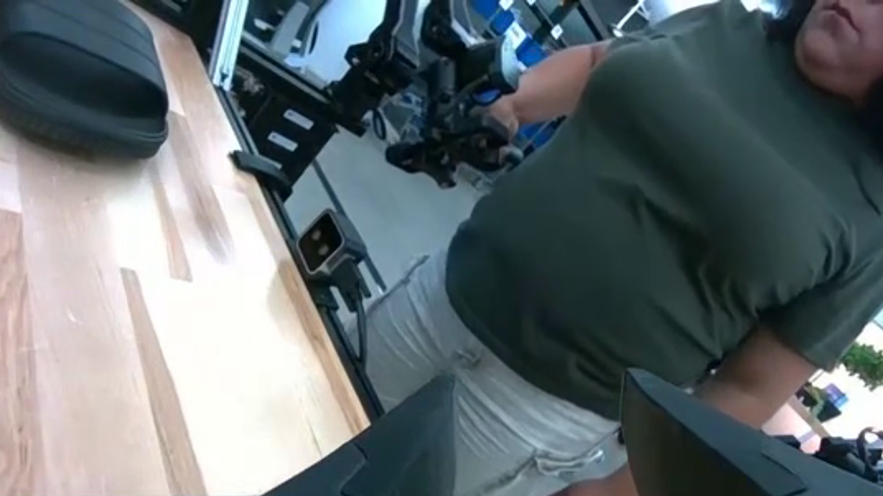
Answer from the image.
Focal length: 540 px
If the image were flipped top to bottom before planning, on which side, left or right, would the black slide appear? left
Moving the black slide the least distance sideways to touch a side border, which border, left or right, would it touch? left
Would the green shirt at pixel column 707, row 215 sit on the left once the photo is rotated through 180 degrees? yes
